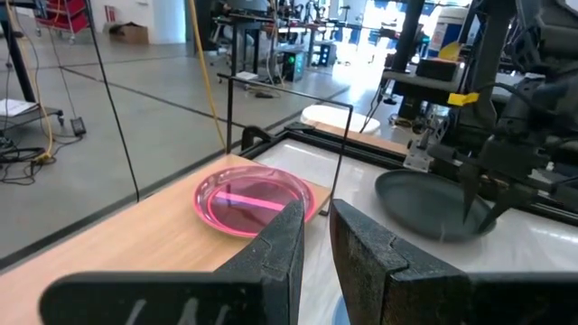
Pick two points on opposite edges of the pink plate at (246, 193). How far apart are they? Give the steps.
Actual size ≈ 15.5 cm
Edges: (194, 201), (314, 201)
Size in pixels = 314 - 194 = 120 px
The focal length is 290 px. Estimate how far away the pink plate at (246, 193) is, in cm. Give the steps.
Depth = focal length · actual size / size in pixels = 290 · 15.5 / 120 = 37.5 cm
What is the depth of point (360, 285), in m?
0.07
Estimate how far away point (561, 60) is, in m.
0.34
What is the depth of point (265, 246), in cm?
7.0
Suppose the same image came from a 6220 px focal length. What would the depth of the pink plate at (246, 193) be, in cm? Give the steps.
Depth = focal length · actual size / size in pixels = 6220 · 15.5 / 120 = 803.4 cm
